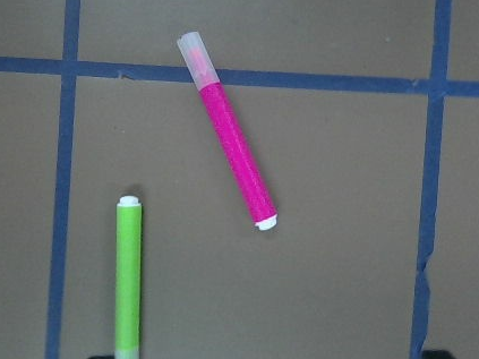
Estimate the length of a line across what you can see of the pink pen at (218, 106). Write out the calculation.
Actual size ≈ 13.4 cm
Edges: (187, 34), (270, 228)
Size in the image = √((270 - 187)² + (228 - 34)²) = 211 px
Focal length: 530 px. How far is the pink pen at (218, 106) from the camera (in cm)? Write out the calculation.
Depth = focal length × actual size / size in the image = 530 × 13.4 / 211 = 33.7 cm
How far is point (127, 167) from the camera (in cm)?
35.1
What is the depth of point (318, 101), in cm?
34.0
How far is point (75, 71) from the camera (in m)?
0.353
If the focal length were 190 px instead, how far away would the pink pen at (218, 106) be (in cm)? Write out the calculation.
Depth = focal length × actual size / size in the image = 190 × 13.4 / 211 = 12.1 cm
